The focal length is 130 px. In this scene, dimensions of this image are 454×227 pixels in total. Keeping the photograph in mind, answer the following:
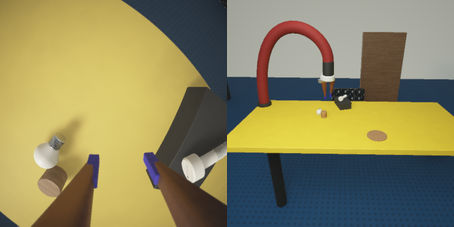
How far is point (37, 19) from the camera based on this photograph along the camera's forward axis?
0.138 meters

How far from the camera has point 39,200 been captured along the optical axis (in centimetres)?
18.9

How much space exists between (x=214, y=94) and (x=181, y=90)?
0.161ft

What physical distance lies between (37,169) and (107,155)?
122 millimetres

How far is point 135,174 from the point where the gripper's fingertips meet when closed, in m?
0.110

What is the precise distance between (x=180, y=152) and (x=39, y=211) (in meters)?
0.295

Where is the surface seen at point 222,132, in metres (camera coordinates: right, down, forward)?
(0.143, 0.025, 0.128)

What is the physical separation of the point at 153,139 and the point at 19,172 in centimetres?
23.6

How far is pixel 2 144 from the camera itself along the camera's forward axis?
6.62 inches

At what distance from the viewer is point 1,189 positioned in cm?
18.7

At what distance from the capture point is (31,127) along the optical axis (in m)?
0.165

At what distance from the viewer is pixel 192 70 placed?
0.517ft

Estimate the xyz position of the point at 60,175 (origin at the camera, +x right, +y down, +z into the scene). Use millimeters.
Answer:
(-74, 88, 160)

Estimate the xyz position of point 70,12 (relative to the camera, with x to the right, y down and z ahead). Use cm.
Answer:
(-6.0, -14.2, 13.9)

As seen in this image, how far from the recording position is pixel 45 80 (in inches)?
6.09

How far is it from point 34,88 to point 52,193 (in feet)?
0.484

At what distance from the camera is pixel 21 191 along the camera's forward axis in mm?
186

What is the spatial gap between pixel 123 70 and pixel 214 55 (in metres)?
1.533

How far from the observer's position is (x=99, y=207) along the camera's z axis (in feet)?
0.629
